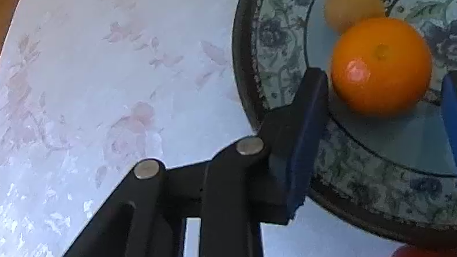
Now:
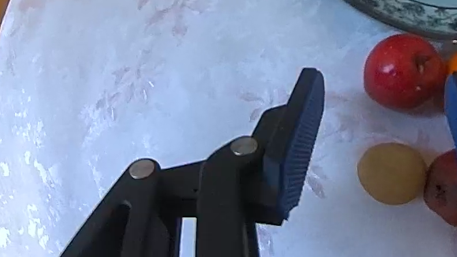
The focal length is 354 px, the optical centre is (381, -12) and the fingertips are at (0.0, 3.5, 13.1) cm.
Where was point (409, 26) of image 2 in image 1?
[420, 229]
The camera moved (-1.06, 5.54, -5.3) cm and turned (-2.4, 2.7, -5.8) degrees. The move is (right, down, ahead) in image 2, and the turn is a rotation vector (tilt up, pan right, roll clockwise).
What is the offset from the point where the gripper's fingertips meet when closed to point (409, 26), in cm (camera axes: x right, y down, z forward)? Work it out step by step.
Same point in image 1: (420, 229)
Lens distortion: too large to triangulate
Depth: about 14.5 cm
Right of the camera = (x - centre x) * depth / focal length = (409 - 381) * 14.5 / 354 = 1.1 cm
Down from the camera = (y - centre y) * depth / focal length = (26 - (-12)) * 14.5 / 354 = 1.6 cm
From the fingertips = (right, down, depth) - fingertips = (1.1, 1.6, 14.5) - (0.0, 3.5, 13.1) = (1.1, -1.9, 1.4) cm
Is that point where the fingertips would close? no
